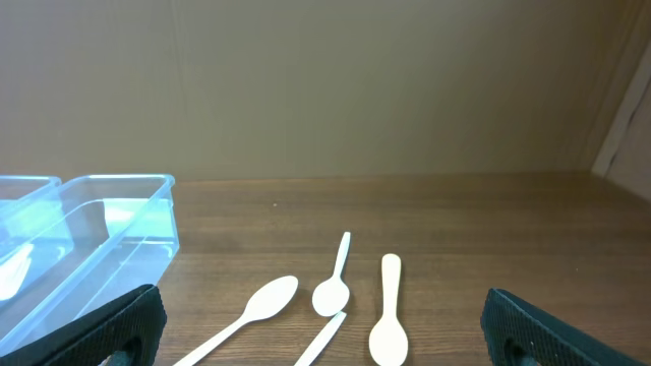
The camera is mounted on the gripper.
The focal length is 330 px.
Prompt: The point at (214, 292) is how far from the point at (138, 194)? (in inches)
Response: 6.2in

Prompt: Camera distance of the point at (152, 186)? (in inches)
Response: 15.8in

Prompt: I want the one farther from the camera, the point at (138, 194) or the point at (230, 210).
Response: The point at (230, 210)

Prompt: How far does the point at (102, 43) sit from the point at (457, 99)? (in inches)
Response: 23.3in

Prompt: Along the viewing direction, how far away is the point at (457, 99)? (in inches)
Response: 22.6in

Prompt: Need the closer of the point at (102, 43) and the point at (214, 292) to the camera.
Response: The point at (214, 292)

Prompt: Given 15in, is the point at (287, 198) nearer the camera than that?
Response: No

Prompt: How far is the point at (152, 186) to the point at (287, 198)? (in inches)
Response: 8.5in

